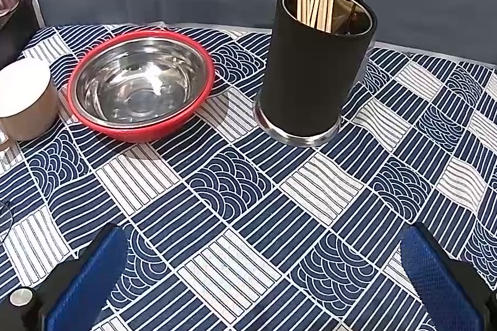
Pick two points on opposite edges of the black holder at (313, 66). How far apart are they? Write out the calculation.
Actual size ≈ 9.9 cm
Edge pixels: (268, 57), (357, 75)
Size in pixels = √((357 − 268)² + (75 − 57)²) = 91 px
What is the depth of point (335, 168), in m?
0.40
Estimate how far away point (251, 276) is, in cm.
30.8
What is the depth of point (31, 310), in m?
0.06
